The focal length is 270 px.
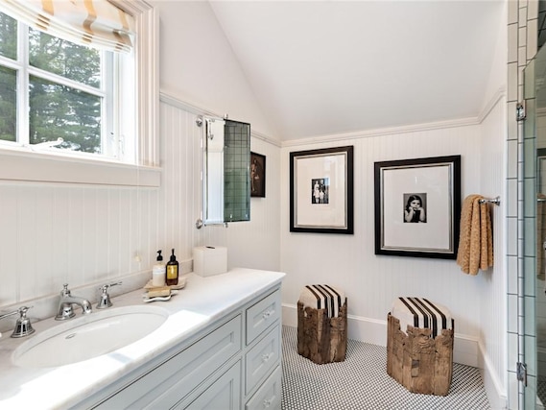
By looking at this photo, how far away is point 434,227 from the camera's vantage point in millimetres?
2229

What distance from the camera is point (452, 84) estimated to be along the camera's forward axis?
1.95 meters

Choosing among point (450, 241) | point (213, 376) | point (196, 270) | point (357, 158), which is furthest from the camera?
point (357, 158)

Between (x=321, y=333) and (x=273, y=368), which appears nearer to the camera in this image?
(x=273, y=368)

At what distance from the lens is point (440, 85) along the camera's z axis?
1989mm

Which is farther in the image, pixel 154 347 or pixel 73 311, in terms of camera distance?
pixel 73 311

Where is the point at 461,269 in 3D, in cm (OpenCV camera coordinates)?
(147, 50, 206)

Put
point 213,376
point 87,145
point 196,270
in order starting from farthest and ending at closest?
1. point 196,270
2. point 87,145
3. point 213,376

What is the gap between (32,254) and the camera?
108 centimetres

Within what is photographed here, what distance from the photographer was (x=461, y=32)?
1658mm

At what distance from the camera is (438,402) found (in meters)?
1.74

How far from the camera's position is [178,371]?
96 centimetres

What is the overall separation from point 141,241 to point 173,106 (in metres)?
0.81

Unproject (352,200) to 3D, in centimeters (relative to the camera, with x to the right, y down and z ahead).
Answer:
(76, -5, 257)

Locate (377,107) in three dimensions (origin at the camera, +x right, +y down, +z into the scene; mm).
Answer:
(885, -825, 2261)

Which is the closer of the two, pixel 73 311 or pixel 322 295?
pixel 73 311

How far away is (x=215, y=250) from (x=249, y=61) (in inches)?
60.0

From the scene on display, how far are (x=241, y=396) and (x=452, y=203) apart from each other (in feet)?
6.68

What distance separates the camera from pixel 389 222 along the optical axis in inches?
94.4

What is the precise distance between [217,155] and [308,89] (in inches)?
39.4

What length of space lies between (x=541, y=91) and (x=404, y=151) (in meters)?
1.13

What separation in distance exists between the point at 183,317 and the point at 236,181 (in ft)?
3.62

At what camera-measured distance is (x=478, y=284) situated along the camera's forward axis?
6.83 ft
